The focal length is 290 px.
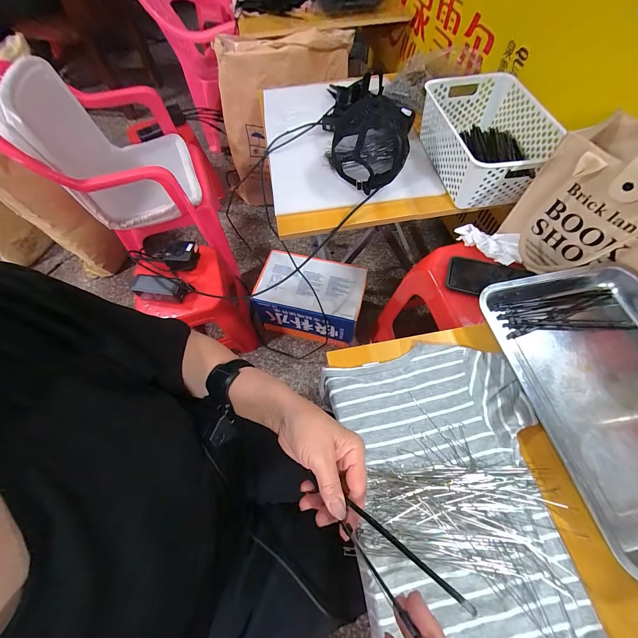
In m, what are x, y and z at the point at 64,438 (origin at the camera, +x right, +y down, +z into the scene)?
(-0.172, 0.081, 0.194)

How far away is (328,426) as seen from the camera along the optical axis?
11.29 inches

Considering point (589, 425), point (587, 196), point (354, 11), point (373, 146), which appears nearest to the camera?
point (589, 425)

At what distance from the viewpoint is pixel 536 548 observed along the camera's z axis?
0.31 m

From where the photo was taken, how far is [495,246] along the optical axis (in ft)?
1.91

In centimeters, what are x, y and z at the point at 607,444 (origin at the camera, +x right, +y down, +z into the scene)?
(36.0, 15.7, 35.8)

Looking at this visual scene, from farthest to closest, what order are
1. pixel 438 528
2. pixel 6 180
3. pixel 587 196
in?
pixel 6 180, pixel 587 196, pixel 438 528

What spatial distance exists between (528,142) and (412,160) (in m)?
0.23

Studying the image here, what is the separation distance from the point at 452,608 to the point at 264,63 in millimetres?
1230

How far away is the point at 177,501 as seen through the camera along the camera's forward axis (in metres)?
0.27

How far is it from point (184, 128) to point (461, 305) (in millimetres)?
1220

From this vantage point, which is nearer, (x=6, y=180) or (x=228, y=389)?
(x=228, y=389)

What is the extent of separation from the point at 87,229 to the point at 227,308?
21.88 inches

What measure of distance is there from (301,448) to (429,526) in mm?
179

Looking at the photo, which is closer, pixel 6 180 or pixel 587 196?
pixel 587 196

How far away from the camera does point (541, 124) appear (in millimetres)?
585

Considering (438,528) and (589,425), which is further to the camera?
(589,425)

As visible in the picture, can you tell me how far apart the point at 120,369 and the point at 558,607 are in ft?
1.58

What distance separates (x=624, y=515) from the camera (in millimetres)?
319

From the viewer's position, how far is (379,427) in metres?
0.37

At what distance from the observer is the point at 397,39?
115.0cm

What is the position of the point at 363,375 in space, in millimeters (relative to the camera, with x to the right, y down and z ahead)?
(63, 79, 405)

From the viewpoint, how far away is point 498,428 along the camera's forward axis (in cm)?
35.9
